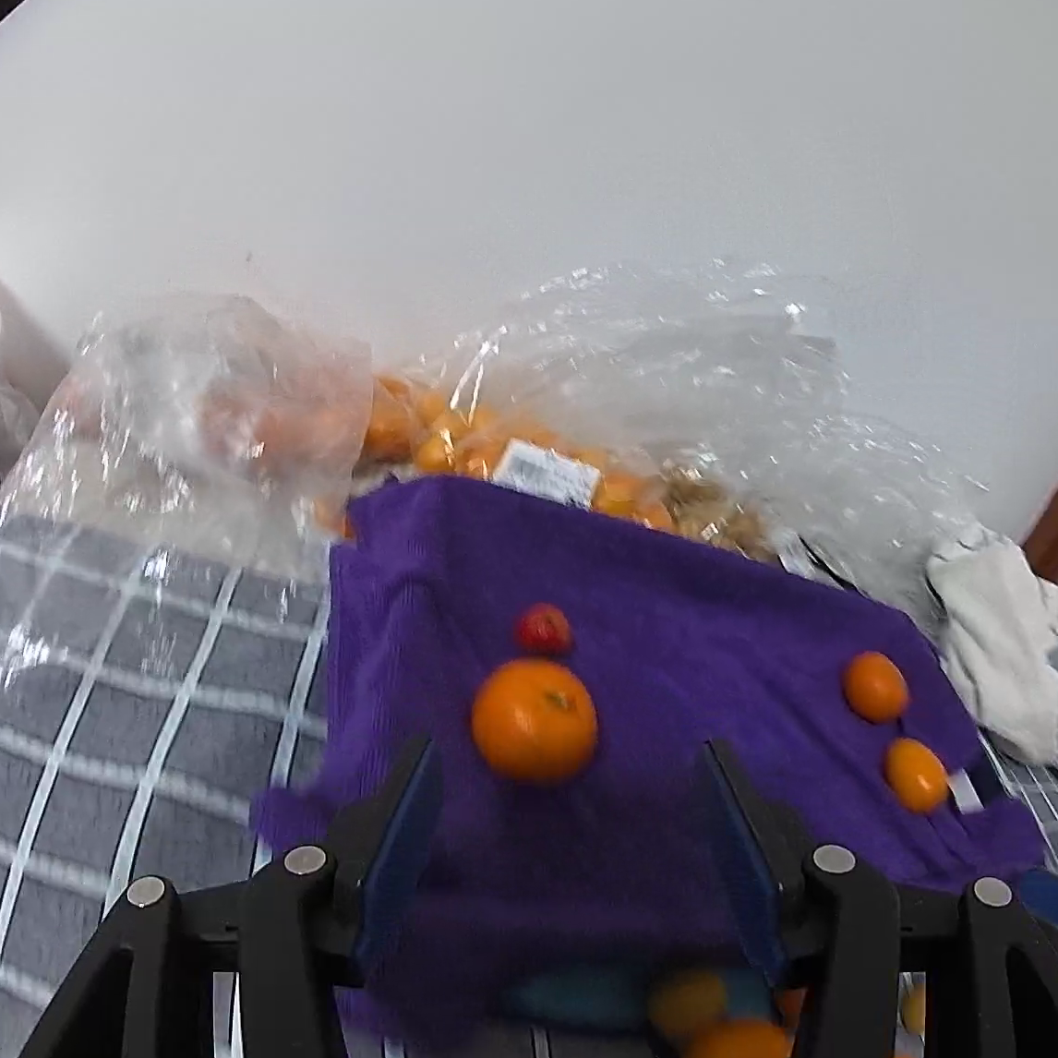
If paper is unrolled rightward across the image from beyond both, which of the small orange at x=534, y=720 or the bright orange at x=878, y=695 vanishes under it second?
the bright orange
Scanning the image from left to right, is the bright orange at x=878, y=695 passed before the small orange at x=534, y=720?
no
